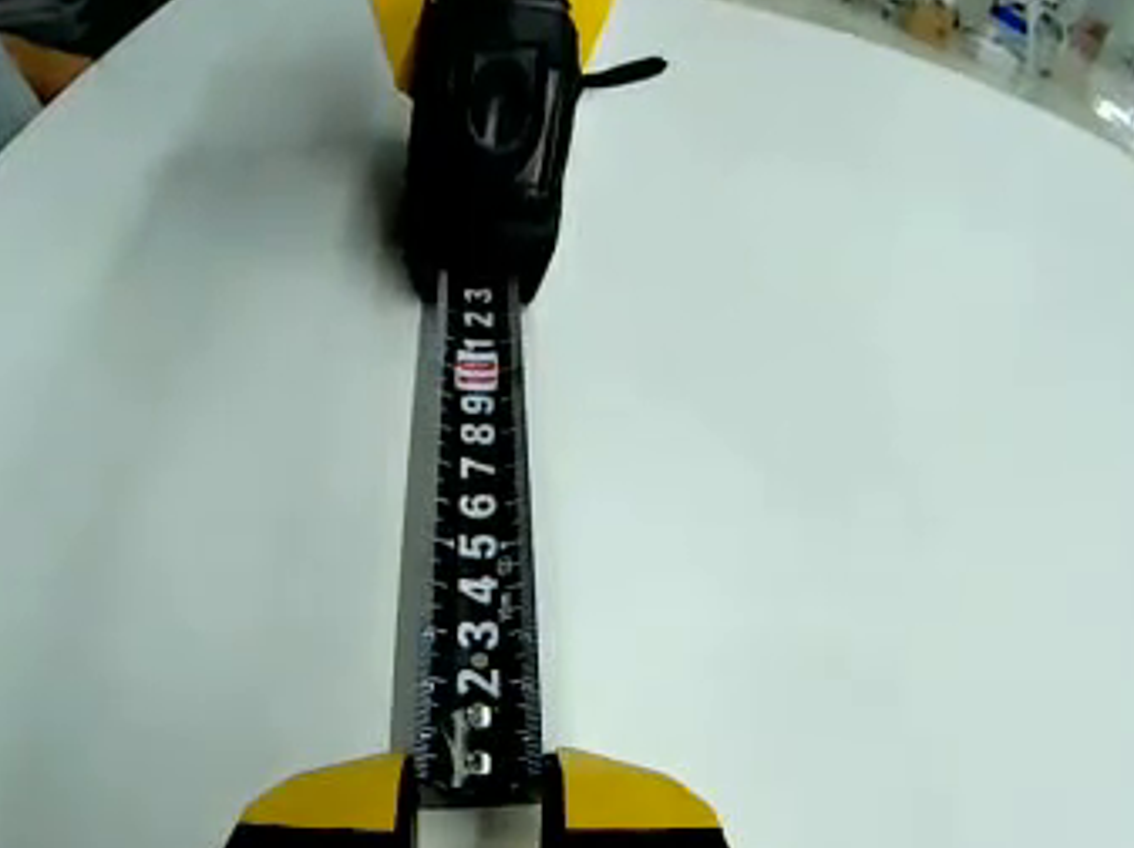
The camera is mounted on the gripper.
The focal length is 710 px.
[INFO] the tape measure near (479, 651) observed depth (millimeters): 133
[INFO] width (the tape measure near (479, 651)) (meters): 0.021
